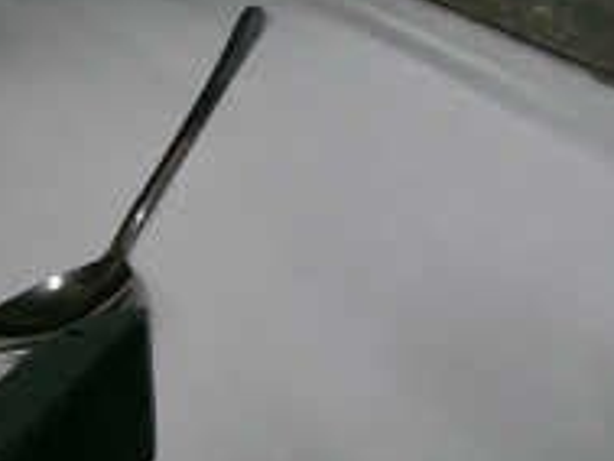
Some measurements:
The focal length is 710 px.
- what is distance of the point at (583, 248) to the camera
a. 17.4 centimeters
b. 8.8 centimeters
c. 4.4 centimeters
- a. 17.4 centimeters
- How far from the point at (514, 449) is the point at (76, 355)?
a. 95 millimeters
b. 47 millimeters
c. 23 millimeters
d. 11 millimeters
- a. 95 millimeters
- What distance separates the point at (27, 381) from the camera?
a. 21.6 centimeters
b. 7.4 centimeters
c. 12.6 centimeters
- b. 7.4 centimeters
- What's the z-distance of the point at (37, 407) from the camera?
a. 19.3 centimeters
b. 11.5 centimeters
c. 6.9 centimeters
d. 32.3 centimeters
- c. 6.9 centimeters
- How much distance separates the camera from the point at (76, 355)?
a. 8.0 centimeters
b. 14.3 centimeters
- a. 8.0 centimeters
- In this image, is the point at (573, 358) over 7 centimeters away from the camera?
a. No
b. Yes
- b. Yes
